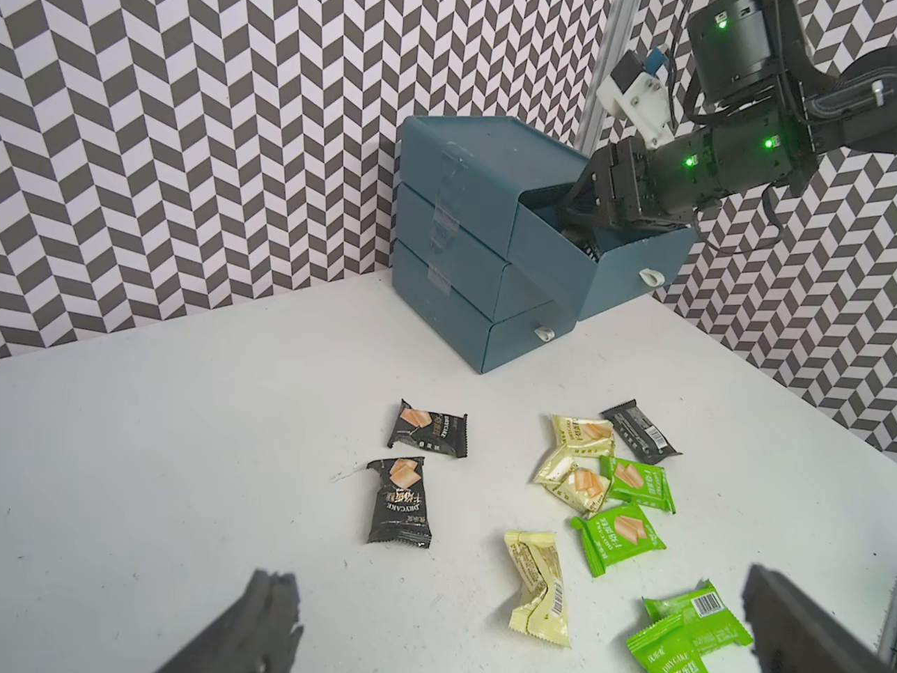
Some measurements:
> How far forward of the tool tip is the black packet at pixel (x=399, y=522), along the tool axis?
About 21.9 centimeters
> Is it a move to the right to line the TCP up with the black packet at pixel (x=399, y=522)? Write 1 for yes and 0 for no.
0
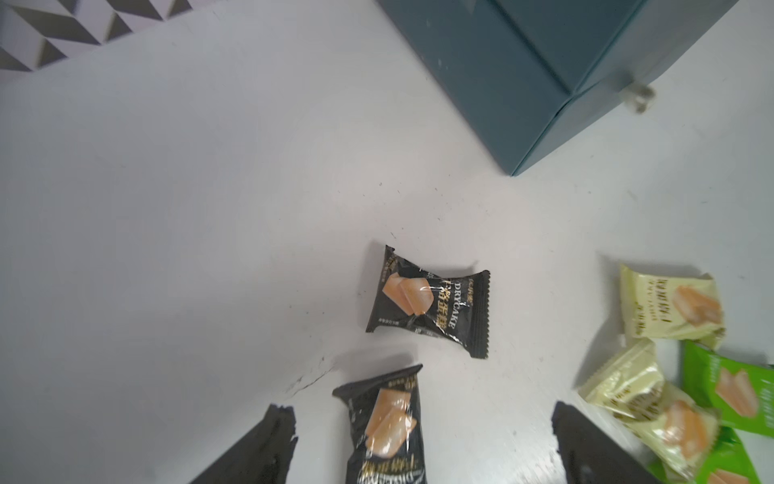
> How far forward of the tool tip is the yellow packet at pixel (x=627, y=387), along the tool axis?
About 6.6 centimeters
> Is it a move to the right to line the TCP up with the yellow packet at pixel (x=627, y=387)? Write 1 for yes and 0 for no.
1
